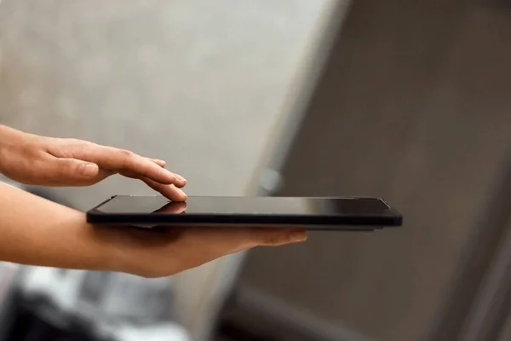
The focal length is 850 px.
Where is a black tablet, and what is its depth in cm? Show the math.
Position in the image: (248, 213)
Edge pixels: (87, 213), (399, 213)
Size in pixels = 399 − 87 = 312 px
Physical size ≈ 24.5 cm
Depth = focal length × physical size / size in pixels = 850 × 24.5 / 312 = 66.7 cm
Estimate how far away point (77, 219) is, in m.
0.70
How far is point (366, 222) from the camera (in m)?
0.66
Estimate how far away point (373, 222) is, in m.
0.66
